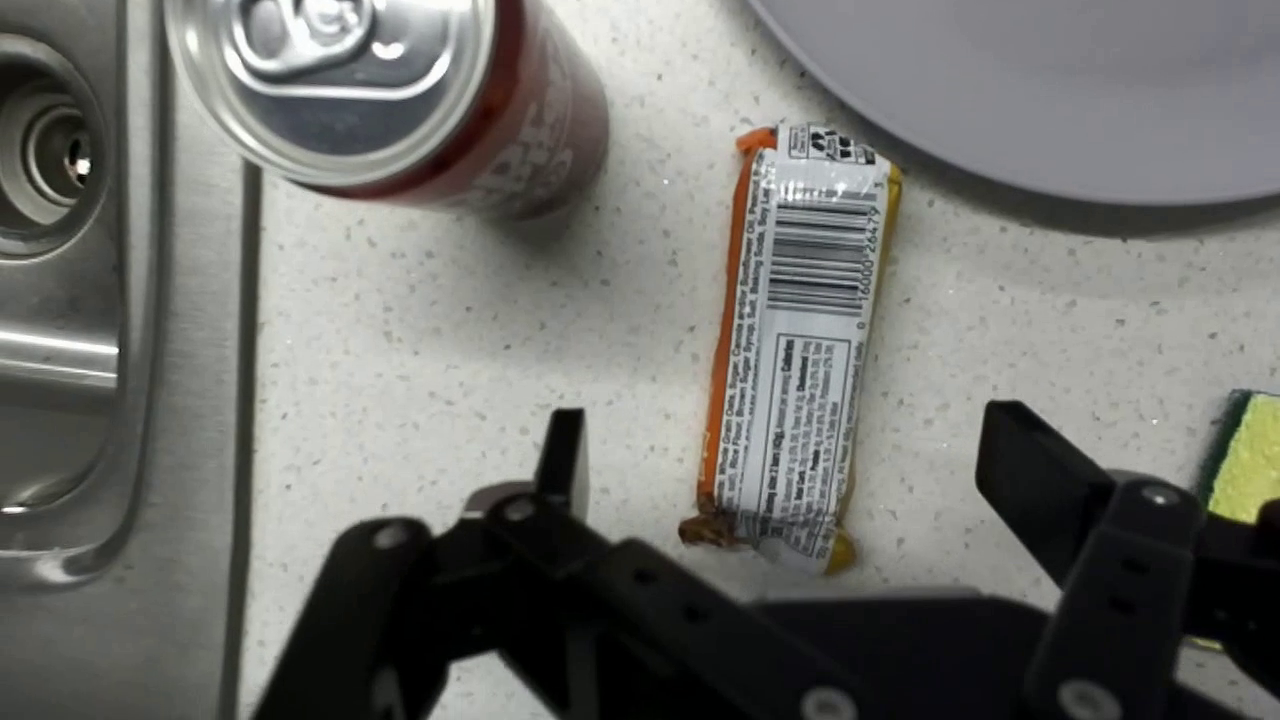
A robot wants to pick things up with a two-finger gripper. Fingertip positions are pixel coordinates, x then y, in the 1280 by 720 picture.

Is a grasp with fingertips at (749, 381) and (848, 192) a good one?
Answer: No

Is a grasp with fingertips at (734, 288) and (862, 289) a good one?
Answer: No

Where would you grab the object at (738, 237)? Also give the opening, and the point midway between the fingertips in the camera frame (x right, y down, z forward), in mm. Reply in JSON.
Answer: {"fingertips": [[677, 340], [892, 372]], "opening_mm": 62, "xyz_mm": [40, 1, 211]}

